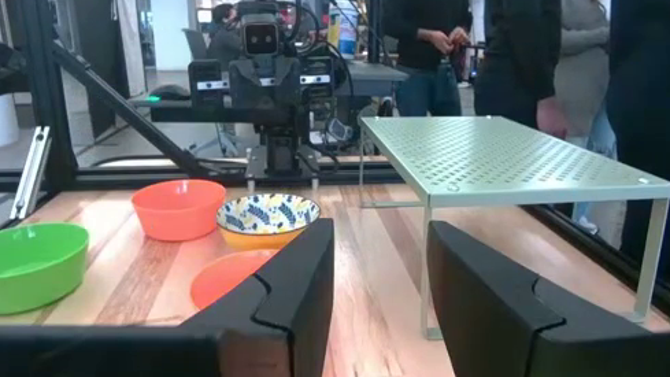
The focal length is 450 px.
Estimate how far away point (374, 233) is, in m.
0.588
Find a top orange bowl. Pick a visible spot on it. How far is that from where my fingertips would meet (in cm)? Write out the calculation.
Where the fingertips would meet: at (388, 237), depth ≈ 10.9 cm
Top orange bowl: at (165, 218), depth ≈ 53.4 cm
Forward = object depth − fingertip depth = 53.4 − 10.9 = 42.5 cm
Right of the fingertips ≈ -22.8 cm
Down from the fingertips ≈ 5.0 cm
Distance = √(forward² + right² + down²) = √(42.5² + (-22.8)² + 5.0²) = 48.5 cm
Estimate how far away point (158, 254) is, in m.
0.525
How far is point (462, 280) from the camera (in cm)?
8.2
